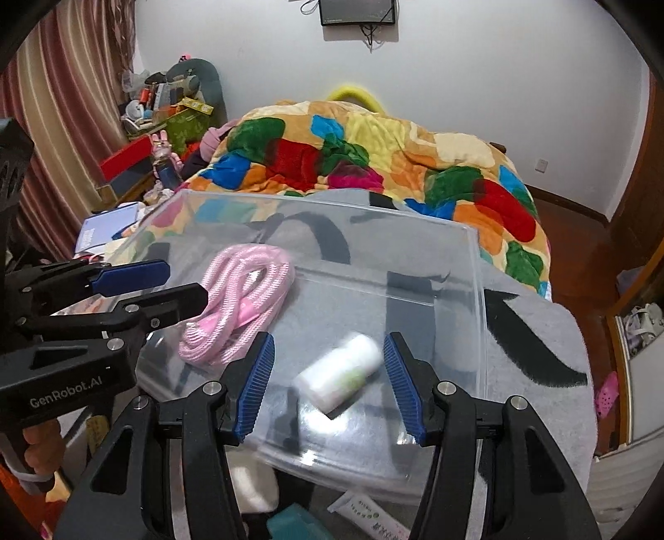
Q1. What's the range from the camera to the small white bottle at column 340, row 376?
A1. ~13.4 centimetres

Q2. Of pixel column 151, row 121 and pixel column 393, row 173, which lies nearer to the camera?
A2. pixel column 393, row 173

Q3. What depth would a depth sensor at the camera report for pixel column 117, row 327?
A3. ~7.4 centimetres

Q4. Along the viewing direction, how far away is pixel column 540, row 255?
A4. ~37.1 centimetres

Q5. Camera-to-pixel column 428, row 408 range?
A5. ~6.8 centimetres

